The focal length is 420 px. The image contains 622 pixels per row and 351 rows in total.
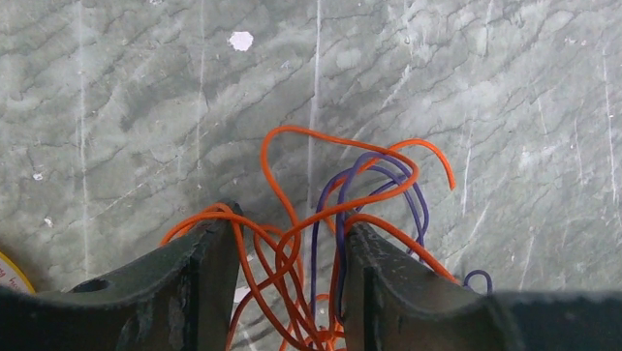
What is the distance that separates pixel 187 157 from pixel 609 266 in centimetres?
25.4

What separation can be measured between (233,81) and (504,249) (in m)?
0.160

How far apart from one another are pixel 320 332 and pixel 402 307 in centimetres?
11.2

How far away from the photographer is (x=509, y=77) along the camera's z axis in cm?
18.2

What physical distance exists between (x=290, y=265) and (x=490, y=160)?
0.346 ft

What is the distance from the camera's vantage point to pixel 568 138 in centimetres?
20.7

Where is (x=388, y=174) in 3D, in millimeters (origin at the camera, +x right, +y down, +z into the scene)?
(32, -1, 173)

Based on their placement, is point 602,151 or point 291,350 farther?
point 602,151

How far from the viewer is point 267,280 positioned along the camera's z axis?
15.4 centimetres

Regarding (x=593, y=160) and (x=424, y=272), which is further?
(x=593, y=160)

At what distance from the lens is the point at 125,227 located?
0.459 feet

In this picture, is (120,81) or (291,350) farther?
(291,350)

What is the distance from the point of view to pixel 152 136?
13.5cm

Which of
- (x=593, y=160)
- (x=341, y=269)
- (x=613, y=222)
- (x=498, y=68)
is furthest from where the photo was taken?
(x=613, y=222)

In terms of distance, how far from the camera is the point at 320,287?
0.579 feet

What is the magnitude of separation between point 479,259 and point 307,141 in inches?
4.44

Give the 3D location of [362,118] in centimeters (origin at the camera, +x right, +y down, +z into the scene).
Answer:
(2.0, -2.2, 16.1)

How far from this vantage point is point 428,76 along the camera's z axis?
0.547 ft

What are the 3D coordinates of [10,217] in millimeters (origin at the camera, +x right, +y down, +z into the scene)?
(-92, 13, 126)

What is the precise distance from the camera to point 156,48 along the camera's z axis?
0.128 meters

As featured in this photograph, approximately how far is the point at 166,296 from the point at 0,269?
0.079m

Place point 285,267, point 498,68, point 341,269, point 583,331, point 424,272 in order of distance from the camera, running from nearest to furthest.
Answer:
point 583,331, point 424,272, point 341,269, point 285,267, point 498,68

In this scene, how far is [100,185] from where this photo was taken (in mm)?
133
